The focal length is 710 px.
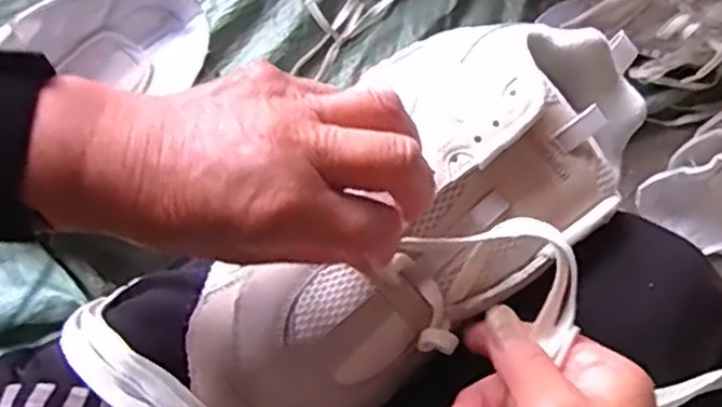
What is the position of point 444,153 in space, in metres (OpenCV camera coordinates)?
(0.037, -0.022, 0.318)

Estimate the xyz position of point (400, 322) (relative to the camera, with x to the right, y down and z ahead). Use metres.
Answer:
(0.019, 0.056, 0.330)

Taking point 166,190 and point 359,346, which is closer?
point 166,190

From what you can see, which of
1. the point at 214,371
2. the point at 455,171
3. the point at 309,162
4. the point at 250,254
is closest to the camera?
the point at 309,162

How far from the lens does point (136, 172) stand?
0.265m

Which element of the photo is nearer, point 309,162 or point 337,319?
point 309,162

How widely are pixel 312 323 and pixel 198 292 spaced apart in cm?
7.7

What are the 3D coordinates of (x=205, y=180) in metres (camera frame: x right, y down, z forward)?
(-0.054, -0.008, 0.256)

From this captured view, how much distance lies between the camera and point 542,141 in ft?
1.066

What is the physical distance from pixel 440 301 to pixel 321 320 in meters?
0.056

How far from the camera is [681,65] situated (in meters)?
0.724

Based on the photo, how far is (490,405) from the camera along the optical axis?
0.996 feet

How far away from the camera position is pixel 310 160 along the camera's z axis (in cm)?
25.6

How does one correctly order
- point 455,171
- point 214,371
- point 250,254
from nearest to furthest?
point 250,254
point 455,171
point 214,371

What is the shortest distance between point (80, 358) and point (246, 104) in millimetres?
187

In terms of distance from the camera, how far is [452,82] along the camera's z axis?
334mm

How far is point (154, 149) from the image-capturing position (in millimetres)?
265

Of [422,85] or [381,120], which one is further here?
[422,85]

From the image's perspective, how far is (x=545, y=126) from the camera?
0.327 metres

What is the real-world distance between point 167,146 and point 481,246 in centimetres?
14.5

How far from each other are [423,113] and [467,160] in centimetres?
3.1

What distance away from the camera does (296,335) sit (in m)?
0.317

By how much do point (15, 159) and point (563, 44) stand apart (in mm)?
250
